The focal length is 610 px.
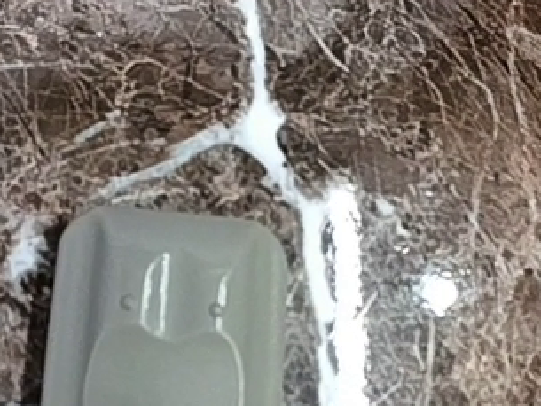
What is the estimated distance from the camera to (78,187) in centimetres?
14.2

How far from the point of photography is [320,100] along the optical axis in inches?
6.56

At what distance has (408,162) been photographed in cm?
16.6

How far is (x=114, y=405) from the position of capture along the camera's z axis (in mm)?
105

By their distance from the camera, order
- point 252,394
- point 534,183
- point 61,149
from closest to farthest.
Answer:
point 252,394
point 61,149
point 534,183

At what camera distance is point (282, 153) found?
15.8cm

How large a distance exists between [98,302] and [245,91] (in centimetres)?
7.5

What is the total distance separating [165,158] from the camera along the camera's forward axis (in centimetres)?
15.0

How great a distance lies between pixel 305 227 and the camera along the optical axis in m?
0.151

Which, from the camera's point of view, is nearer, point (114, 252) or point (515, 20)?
point (114, 252)

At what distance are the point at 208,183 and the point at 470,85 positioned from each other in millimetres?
90

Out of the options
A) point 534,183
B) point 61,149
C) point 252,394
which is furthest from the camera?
point 534,183

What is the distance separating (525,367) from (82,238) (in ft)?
0.388

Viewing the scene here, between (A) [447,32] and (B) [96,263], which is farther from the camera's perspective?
(A) [447,32]

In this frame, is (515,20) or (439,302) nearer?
(439,302)

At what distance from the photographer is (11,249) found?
5.23 inches

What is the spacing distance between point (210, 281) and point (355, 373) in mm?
46

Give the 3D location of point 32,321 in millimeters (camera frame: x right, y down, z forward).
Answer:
(-54, 26, 128)

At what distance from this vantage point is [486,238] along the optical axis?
163mm

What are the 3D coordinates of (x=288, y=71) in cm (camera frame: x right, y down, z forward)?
(0.5, -3.7, 16.8)

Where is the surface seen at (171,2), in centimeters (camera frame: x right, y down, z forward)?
(-2.7, -5.9, 16.9)

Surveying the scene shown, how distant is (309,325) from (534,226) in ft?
0.254

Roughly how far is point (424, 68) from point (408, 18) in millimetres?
19
